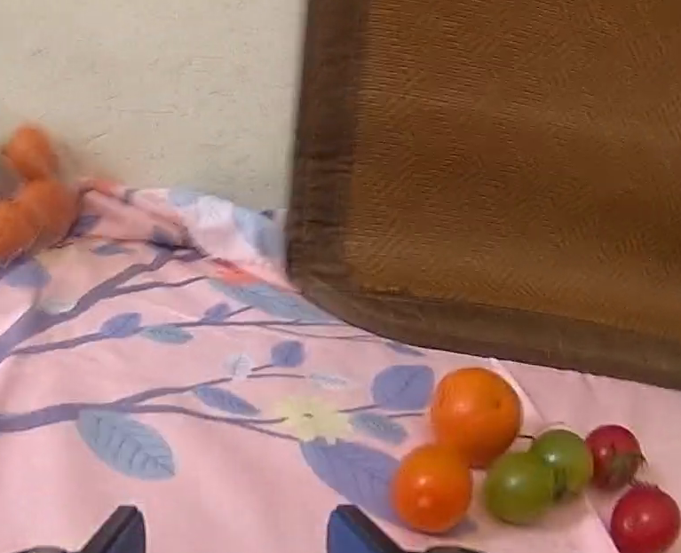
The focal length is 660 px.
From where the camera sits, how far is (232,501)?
0.214 metres

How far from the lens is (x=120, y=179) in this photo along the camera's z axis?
41.2 cm

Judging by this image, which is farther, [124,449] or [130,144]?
[130,144]

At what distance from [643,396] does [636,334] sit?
57 mm

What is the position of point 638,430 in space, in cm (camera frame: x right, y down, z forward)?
(16.6, 7.8, 33.0)

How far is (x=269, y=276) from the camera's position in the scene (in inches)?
15.28

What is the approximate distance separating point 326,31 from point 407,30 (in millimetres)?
48

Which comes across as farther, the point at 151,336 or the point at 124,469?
the point at 151,336

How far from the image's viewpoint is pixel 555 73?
0.394m

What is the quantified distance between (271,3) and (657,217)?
0.968 ft

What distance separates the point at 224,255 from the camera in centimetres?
39.1

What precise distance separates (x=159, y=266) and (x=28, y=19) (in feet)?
0.590

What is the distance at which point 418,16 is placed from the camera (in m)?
0.376

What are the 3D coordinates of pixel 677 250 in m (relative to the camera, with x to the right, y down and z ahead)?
(0.249, -0.026, 0.446)

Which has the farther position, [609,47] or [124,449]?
[609,47]

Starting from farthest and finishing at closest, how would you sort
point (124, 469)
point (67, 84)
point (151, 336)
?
point (67, 84), point (151, 336), point (124, 469)

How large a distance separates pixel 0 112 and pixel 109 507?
0.296 metres

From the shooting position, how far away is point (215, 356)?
0.971 feet

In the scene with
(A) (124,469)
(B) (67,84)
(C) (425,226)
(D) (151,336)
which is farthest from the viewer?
(C) (425,226)

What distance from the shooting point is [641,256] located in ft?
1.462

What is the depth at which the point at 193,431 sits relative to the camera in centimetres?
24.1

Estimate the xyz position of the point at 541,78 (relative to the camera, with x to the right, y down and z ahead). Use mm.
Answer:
(129, -127, 395)

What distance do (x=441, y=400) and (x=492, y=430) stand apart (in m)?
0.024
